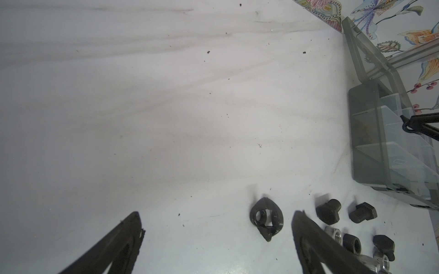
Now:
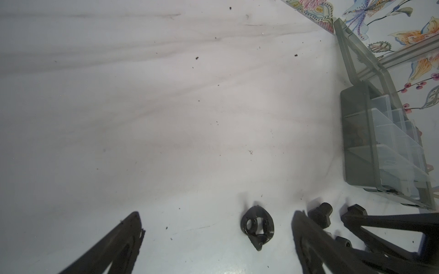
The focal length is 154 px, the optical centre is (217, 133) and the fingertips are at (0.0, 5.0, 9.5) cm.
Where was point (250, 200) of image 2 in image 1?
[259, 193]
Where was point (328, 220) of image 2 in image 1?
[336, 216]
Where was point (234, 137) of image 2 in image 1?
[244, 130]
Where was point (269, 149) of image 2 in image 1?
[278, 144]
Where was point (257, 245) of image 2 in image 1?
[266, 236]
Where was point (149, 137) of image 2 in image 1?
[161, 127]
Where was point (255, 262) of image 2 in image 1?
[265, 253]
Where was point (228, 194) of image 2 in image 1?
[238, 185]
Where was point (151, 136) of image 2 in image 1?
[163, 126]
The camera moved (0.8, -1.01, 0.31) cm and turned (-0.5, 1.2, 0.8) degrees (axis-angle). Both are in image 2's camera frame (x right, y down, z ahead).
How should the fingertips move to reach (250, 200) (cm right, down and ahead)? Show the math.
In image 1: (259, 193)
Lens distortion: small
Corrected for the turn = (259, 193) rotated by (0.5, -1.2, -0.8) degrees = (256, 191)
Parallax in y = 191 - 200 = -9 px, too small to triangulate
Depth by eye ≈ 18.2 cm
Right of the camera ≈ 3.9 cm
Down from the camera ≈ 7.5 cm
From the fingertips = (right, down, depth) - fingertips = (3.9, 7.5, 18.2) - (0.0, 5.0, 9.5) = (3.9, 2.5, 8.7) cm
Between the fingers? no
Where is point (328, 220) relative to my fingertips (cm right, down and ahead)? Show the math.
In image 1: (336, 216)
Lens distortion: small
Corrected for the turn = (336, 216) rotated by (0.5, -1.2, -0.8) degrees = (332, 211)
Parallax in y = 211 - 220 = -9 px, too small to triangulate
Depth by eye ≈ 21.3 cm
Right of the camera ≈ 15.4 cm
Down from the camera ≈ 11.3 cm
From the fingertips = (right, down, depth) - fingertips = (15.4, 11.3, 21.3) - (0.0, 5.0, 9.5) = (15.4, 6.3, 11.8) cm
Between the fingers? no
